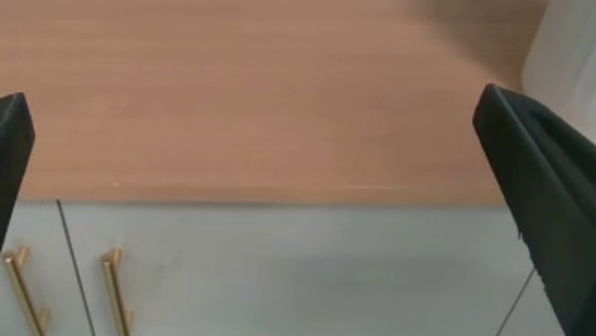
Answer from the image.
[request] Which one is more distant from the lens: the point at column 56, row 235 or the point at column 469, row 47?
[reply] The point at column 469, row 47.
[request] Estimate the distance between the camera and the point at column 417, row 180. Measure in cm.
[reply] 45.8 centimeters.
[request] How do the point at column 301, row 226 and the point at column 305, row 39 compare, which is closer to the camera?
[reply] The point at column 301, row 226.
